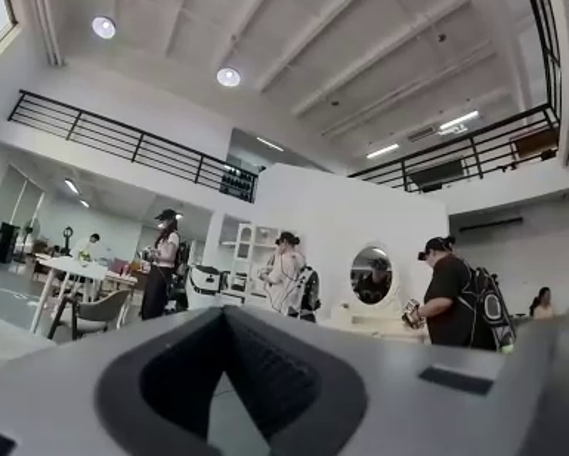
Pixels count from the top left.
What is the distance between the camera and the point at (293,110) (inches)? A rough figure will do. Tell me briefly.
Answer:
From the lens, the point at (293,110) is about 244 inches away.
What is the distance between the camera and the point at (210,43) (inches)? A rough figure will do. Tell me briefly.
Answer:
From the lens, the point at (210,43) is about 152 inches away.
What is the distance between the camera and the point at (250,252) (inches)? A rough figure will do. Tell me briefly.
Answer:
From the lens, the point at (250,252) is about 141 inches away.
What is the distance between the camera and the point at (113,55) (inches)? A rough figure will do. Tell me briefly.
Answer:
From the lens, the point at (113,55) is about 126 inches away.
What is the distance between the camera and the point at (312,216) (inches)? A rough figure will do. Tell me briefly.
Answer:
From the lens, the point at (312,216) is about 147 inches away.
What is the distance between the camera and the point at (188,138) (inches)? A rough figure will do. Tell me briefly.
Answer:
From the lens, the point at (188,138) is about 175 inches away.
